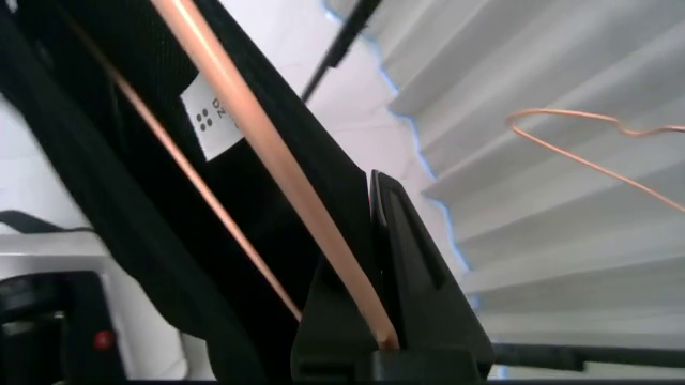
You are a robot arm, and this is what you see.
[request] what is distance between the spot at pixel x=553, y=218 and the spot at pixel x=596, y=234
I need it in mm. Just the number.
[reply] 131
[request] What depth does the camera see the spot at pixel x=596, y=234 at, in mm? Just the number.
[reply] 1015
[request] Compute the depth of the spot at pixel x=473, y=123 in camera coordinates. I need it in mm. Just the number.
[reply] 1319
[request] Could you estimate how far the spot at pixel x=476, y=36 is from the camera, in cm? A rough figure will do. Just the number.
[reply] 118
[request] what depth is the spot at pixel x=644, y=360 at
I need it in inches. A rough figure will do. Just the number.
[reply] 17
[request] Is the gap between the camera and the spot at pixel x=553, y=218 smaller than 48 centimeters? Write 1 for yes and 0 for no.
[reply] 0
